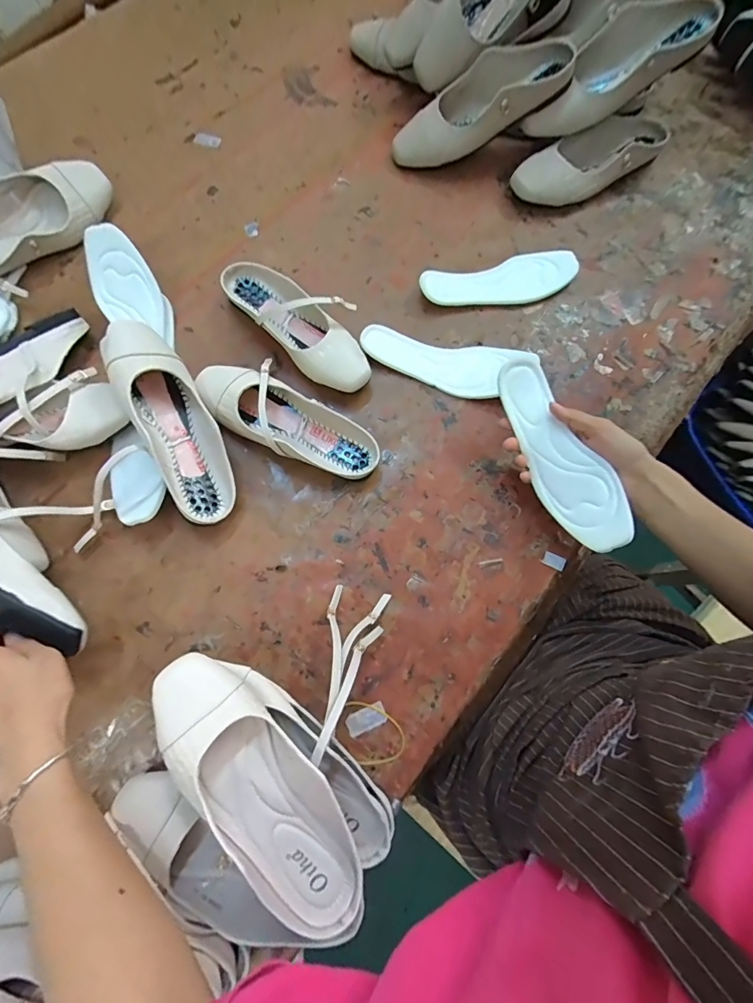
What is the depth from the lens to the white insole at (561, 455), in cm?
44.0
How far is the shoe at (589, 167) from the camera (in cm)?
60.6
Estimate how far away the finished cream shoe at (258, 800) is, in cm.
33.0
